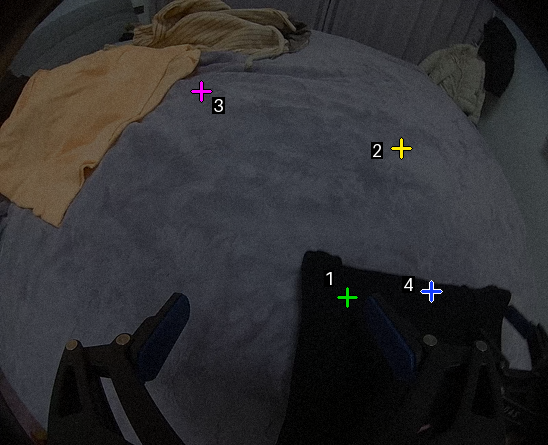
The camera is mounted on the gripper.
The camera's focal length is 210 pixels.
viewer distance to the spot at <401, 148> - 323 millimeters
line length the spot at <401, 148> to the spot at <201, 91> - 410 millimeters
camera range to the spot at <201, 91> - 346 millimeters
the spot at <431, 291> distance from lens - 190 millimeters
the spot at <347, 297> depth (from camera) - 190 millimeters
